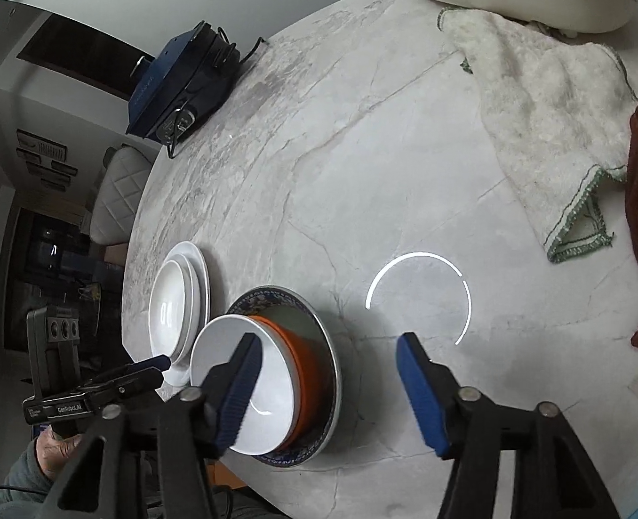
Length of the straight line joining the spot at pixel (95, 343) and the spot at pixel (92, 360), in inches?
Around 19.4in.

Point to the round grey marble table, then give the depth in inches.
(372, 135), 10.4in

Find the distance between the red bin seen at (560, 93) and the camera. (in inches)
I can't spot any red bin.

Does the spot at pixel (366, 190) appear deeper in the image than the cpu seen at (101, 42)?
I can't find the cpu in this picture.

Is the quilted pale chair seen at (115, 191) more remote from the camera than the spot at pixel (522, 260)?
yes

